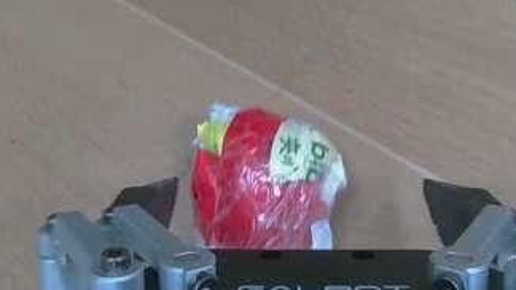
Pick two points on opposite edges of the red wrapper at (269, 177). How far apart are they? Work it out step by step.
Actual span ≈ 5.5 cm
Endpoints: (191, 174), (347, 181)
Span in the image = √((347 − 191)² + (181 − 174)²) = 156 px
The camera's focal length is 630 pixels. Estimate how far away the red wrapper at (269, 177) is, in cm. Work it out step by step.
Depth = focal length × actual span / span in the image = 630 × 5.5 / 156 = 22.2 cm
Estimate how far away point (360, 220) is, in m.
0.236
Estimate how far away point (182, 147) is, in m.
0.259
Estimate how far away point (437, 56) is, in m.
0.266
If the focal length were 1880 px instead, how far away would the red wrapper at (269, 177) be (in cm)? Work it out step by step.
Depth = focal length × actual span / span in the image = 1880 × 5.5 / 156 = 66.3 cm
